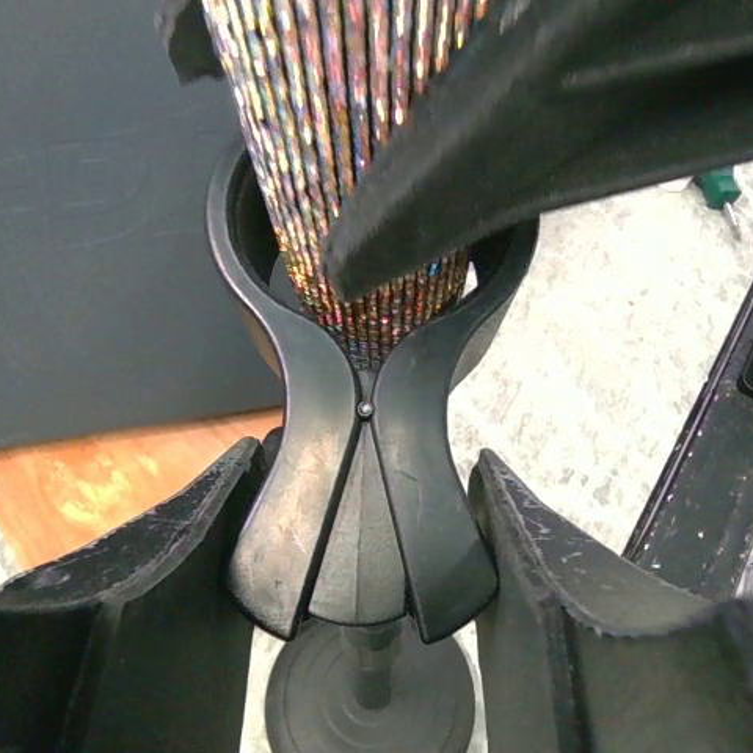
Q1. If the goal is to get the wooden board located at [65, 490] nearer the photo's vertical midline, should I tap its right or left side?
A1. left

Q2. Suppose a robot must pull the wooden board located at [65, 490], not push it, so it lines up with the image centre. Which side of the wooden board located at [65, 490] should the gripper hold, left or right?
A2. right

